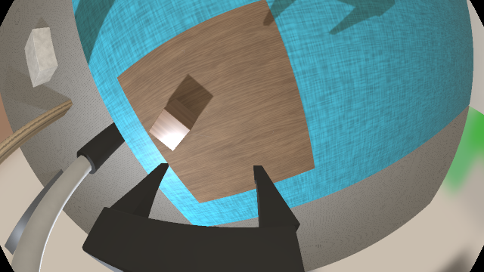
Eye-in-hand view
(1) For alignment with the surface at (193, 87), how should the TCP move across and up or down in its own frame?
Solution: About 0.056 m left and 0.041 m up.
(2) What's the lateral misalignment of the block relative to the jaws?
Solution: 0.080 m left, roughly.
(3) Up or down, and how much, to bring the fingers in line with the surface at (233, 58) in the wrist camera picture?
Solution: Around 0.090 m up, I think.
